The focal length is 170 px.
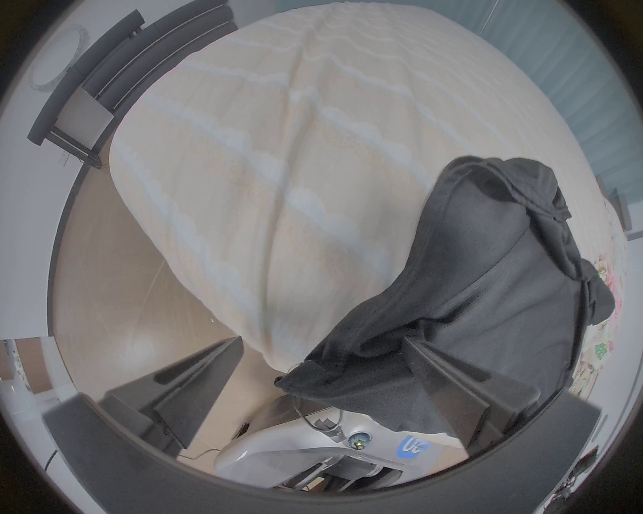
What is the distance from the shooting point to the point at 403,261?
0.10 meters

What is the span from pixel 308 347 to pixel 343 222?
3.22 inches

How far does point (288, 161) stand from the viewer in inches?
4.31

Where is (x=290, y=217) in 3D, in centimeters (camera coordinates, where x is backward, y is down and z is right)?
(-10.7, -2.4, -1.9)

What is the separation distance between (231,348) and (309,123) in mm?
159

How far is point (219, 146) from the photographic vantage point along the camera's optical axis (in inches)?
4.36

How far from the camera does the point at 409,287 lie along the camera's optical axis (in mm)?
100

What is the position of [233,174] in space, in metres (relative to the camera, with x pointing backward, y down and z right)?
(-0.108, -0.058, -0.061)

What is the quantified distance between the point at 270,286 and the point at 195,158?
0.12 meters

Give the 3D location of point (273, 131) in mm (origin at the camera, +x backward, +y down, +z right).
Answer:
(-111, -94, -35)

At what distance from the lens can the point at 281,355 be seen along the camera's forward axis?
103mm

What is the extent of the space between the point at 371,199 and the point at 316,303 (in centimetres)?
7.5

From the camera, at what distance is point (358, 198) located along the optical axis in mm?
109

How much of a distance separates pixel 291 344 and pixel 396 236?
3.80 inches

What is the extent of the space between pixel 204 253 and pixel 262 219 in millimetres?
47

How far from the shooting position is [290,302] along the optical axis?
0.338 feet

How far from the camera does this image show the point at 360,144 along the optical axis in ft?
0.37

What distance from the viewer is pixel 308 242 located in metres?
0.11
